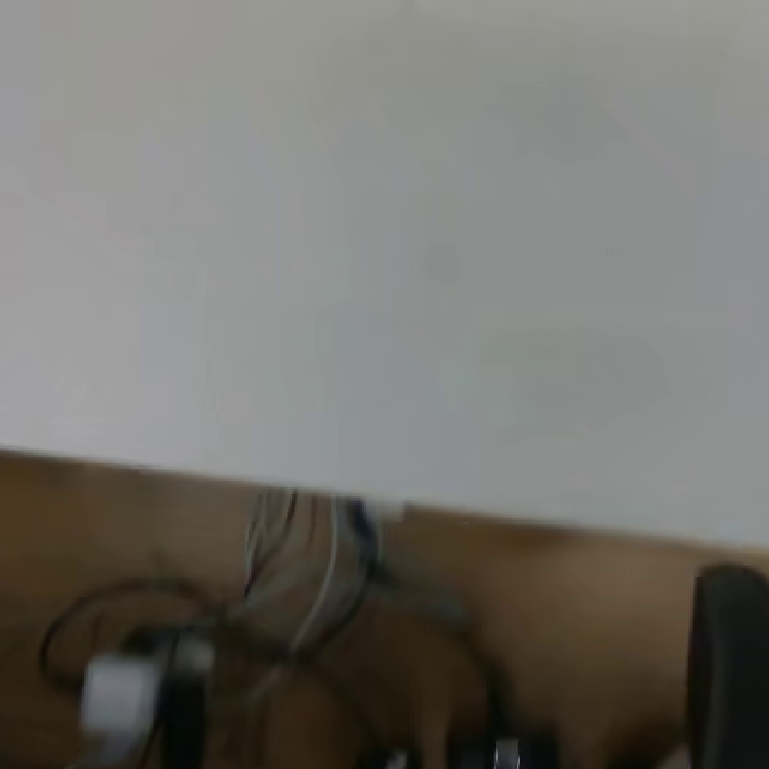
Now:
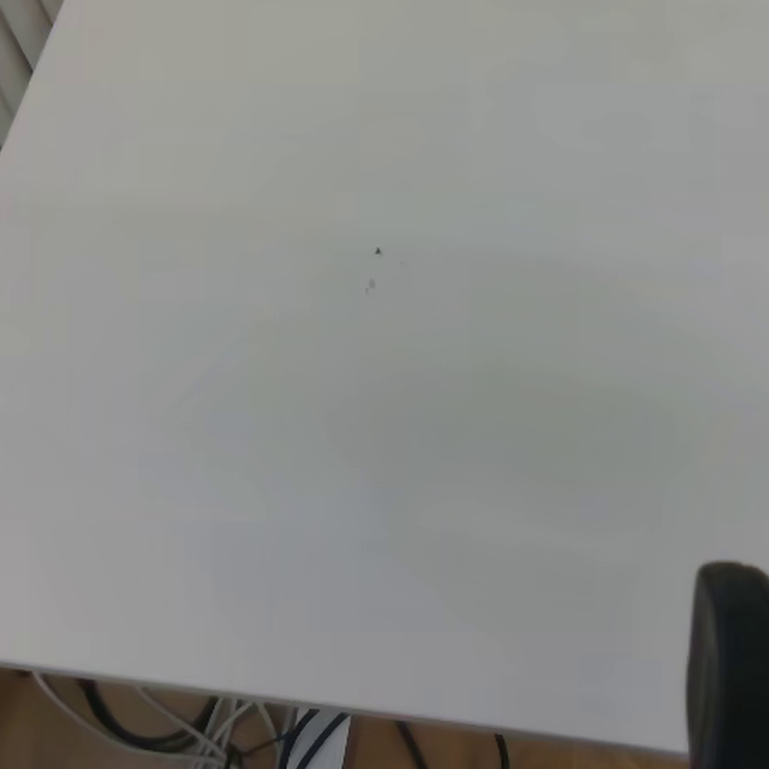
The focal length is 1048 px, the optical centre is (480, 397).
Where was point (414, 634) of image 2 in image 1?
[473, 427]
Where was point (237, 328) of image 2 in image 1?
[264, 86]
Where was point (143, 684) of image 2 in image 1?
[205, 477]
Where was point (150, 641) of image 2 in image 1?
[207, 435]
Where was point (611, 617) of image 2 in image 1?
[679, 408]
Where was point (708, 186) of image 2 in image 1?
out of view
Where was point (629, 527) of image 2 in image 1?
[701, 311]
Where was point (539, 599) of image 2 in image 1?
[603, 391]
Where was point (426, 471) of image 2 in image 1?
[480, 252]
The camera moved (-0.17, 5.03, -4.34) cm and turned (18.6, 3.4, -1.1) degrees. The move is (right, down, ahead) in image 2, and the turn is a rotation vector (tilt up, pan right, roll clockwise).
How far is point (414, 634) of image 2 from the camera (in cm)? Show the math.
Match in image 1: (473, 427)
Lens distortion: small
With the camera's turn undone = (473, 427) rotated by (-18.6, -3.4, 1.1) degrees = (404, 783)
Disparity in y = 783 - 634 = 149 px
Pixels from centre = 783 - 397 = 386 px
Depth = (focal length · move down - pixels from centre · move ahead) / disparity = (1048 · 5.03 - 386 · (-4.34)) / 149 = (5271.44 - (-1675.24)) / 149 = 6946.68 / 149 = 46.6 cm
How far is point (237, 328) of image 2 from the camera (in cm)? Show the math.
Match in image 1: (264, 86)
Lens distortion: small
With the camera's turn undone = (264, 86) rotated by (-18.6, -3.4, 1.1) degrees = (211, 429)
Disparity in y = 429 - 328 = 101 px
Pixels from centre = 429 - 397 = 32 px
Depth = (focal length · move down - pixels from centre · move ahead) / disparity = (1048 · 5.03 - 32 · (-4.34)) / 101 = (5271.44 - (-138.88)) / 101 = 5410.32 / 101 = 53.6 cm
